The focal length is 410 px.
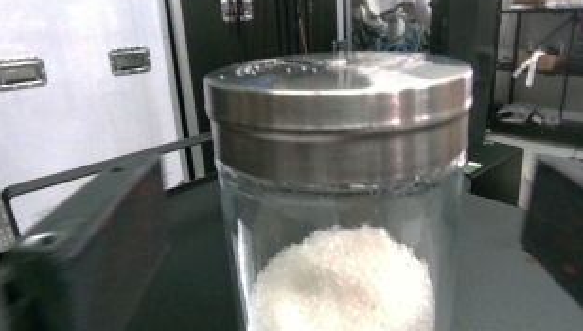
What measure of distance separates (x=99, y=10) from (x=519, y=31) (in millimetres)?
2524

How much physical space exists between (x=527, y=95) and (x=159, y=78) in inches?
97.70

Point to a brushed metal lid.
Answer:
[339, 95]

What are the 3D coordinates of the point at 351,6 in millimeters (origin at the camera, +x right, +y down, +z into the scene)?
(348, -927, 2345)

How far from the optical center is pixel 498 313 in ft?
0.499

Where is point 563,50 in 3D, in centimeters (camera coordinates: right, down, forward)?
(171.3, -72.8, 248.8)

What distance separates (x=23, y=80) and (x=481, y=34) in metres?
2.063

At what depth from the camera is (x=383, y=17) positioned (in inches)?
90.47

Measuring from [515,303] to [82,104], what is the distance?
172.1 centimetres

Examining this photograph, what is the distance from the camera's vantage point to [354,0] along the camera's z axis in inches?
93.35

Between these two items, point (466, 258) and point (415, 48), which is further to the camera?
point (415, 48)

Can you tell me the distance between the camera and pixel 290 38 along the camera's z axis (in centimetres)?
119.3

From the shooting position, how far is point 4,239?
1.555 meters

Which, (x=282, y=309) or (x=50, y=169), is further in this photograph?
(x=50, y=169)

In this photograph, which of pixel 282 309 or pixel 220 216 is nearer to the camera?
pixel 282 309

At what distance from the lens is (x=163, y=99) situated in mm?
1789

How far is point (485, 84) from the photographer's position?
2.188m

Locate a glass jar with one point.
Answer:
(341, 235)

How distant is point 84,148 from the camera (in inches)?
64.84
